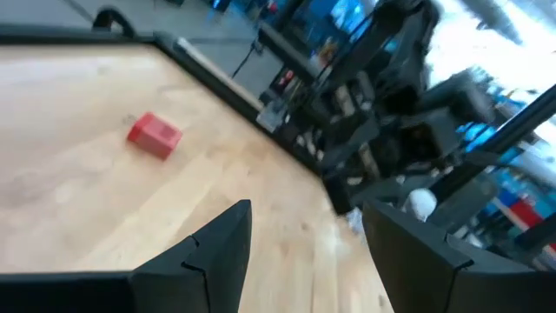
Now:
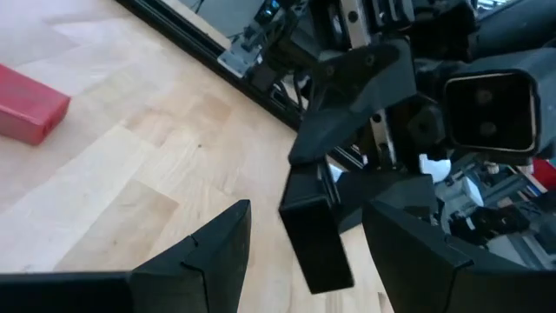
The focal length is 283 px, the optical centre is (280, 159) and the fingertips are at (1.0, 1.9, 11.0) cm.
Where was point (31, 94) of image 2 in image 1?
[168, 129]
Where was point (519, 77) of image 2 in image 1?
[425, 126]
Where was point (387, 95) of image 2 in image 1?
[365, 136]
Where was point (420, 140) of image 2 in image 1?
[386, 160]
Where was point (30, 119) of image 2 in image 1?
[167, 144]
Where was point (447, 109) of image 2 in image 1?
[401, 141]
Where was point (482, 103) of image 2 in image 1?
[417, 137]
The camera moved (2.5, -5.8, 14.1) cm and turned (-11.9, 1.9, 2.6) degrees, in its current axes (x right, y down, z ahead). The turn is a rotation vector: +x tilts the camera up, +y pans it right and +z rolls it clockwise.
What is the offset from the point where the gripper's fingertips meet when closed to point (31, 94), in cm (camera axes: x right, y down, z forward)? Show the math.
In image 1: (168, 129)
Lens distortion: small
Corrected for the turn = (168, 129) rotated by (11.9, -1.9, -2.6) degrees = (149, 72)
Disparity in x = 149 - 31 = 118 px
Pixels from centre = 149 - 280 = -131 px
Depth = (focal length * move right - pixels from centre * move ahead) / disparity = (283 * 2.5 - (-131) * 14.1) / 118 = (707.5 - (-1847.1)) / 118 = 2554.6 / 118 = 21.6 cm
Right of the camera: about -19.3 cm
Down from the camera: about -5.1 cm
From the fingertips = (right, down, depth) - fingertips = (-19.3, -5.1, 21.6) - (1.0, 1.9, 11.0) = (-20.3, -7.0, 10.6) cm
Between the fingers? no
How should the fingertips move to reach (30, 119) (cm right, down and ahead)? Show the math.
In image 1: (167, 144)
Lens distortion: small
Corrected for the turn = (167, 144) rotated by (11.9, -1.9, -2.6) degrees = (150, 89)
Disparity in x = 150 - 30 = 120 px
Pixels from centre = 150 - 280 = -130 px
Depth = (focal length * move right - pixels from centre * move ahead) / disparity = (283 * 2.5 - (-130) * 14.1) / 120 = (707.5 - (-1833)) / 120 = 2540.5 / 120 = 21.2 cm
Right of the camera: about -19.0 cm
Down from the camera: about -3.0 cm
From the fingertips = (right, down, depth) - fingertips = (-19.0, -3.0, 21.2) - (1.0, 1.9, 11.0) = (-20.0, -4.9, 10.2) cm
Between the fingers? no
